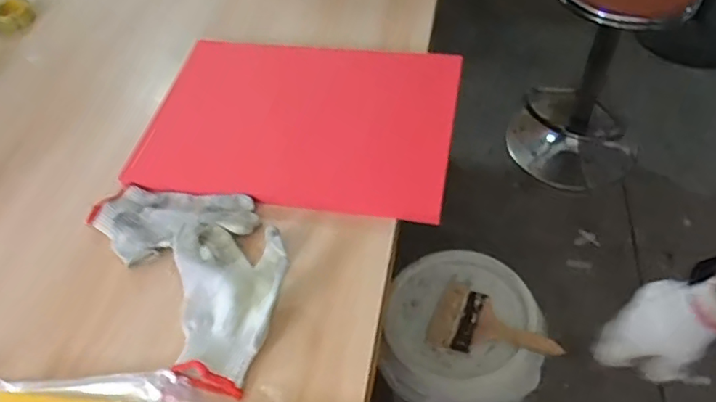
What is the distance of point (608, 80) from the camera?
1727mm

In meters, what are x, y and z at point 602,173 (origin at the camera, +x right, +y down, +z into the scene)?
(0.716, -0.082, 1.671)

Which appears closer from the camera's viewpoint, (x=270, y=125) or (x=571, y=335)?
(x=270, y=125)

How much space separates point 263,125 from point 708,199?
137.0 cm

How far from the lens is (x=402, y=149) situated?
651mm

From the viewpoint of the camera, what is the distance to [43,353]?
1.895 ft

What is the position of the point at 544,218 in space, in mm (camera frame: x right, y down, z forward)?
(505, 48, 1539)

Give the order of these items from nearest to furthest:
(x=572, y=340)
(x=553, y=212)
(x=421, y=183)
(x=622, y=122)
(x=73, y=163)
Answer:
(x=421, y=183)
(x=73, y=163)
(x=572, y=340)
(x=553, y=212)
(x=622, y=122)

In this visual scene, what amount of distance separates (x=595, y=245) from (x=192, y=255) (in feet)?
3.903

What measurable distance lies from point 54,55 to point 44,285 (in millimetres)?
436

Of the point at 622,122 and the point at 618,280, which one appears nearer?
the point at 618,280

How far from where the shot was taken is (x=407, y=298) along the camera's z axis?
0.943 meters

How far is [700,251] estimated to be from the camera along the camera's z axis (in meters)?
1.446

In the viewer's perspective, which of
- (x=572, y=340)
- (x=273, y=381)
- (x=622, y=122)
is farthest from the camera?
(x=622, y=122)

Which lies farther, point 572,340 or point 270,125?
point 572,340

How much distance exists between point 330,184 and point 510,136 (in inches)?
45.17

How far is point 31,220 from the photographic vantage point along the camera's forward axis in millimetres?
665

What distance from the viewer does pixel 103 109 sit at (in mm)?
897

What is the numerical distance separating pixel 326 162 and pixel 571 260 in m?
1.007

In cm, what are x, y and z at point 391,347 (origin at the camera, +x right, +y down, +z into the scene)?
(5.3, 23.0, 89.4)

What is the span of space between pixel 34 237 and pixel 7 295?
0.070m

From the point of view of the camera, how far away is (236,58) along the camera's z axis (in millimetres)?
716

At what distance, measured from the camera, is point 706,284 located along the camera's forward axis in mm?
510
